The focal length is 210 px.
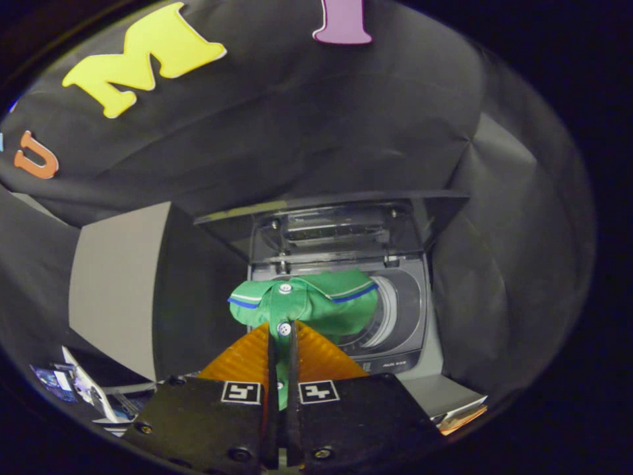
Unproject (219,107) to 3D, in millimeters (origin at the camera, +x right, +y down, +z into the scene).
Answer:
(-223, -377, 390)

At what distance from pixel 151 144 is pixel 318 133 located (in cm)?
51.4

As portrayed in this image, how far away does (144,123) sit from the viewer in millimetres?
331

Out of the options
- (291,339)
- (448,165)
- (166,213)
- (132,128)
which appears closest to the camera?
(291,339)

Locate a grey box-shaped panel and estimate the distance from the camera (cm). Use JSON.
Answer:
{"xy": [120, 290], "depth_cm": 20.6}

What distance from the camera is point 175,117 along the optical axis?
363 millimetres

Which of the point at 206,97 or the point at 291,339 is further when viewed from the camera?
the point at 206,97

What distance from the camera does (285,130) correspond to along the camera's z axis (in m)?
0.55

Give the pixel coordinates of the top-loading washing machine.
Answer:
[415,311]

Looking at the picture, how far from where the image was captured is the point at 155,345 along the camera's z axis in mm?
179

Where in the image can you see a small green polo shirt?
(311, 305)

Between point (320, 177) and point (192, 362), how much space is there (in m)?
0.82

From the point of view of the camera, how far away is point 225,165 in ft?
2.10

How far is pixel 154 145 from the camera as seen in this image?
430mm

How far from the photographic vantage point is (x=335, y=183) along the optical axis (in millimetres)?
882

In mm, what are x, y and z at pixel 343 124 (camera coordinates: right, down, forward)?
(97, -391, 556)

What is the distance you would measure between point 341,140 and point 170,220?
0.58m

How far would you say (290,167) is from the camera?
2.446 feet

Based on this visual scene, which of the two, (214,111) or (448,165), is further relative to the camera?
(448,165)

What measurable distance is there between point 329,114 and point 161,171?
59.2 cm
